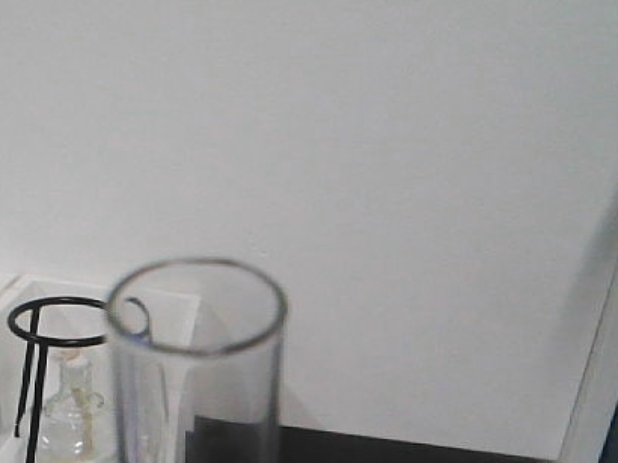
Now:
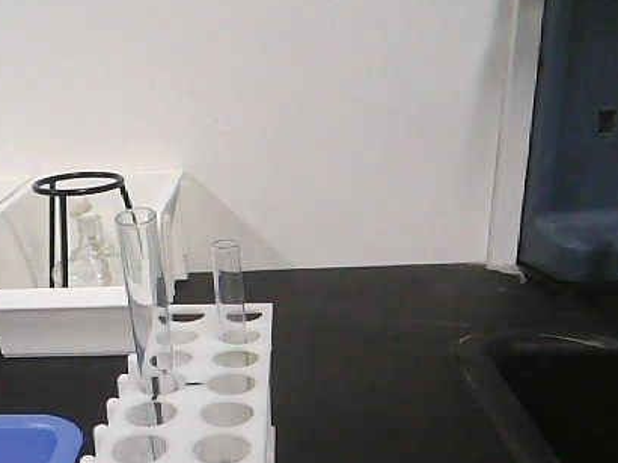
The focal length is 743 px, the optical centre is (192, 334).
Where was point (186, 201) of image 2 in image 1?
[204, 336]
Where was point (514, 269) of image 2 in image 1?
out of view
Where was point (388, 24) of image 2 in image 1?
[486, 168]
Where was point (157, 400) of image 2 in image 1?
out of view
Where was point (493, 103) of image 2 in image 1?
[601, 280]
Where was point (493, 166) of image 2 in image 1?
[587, 353]
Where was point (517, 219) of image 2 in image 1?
[607, 422]
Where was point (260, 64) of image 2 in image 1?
[318, 189]
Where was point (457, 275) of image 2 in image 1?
out of view
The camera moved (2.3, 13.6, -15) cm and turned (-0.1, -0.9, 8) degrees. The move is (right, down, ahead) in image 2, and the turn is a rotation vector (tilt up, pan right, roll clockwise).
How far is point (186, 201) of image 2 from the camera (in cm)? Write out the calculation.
Match in image 1: (204, 336)
Lens distortion: small
Without the rotation = (204, 336) rotated by (0.1, 0.9, -8) degrees = (216, 332)
Parallax in y = 332 - 201 = 131 px
Pixels from centre = 332 - 334 = -2 px
Depth = (focal length * move down - pixels from centre * move ahead) / parallax = (743 * 13.6 - (-2) * (-15)) / 131 = (10104.8 - 30) / 131 = 10074.8 / 131 = 76.9 cm
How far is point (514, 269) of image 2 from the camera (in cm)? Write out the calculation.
Match in image 1: out of view, so can't triangulate
Depth ~ 74.2 cm
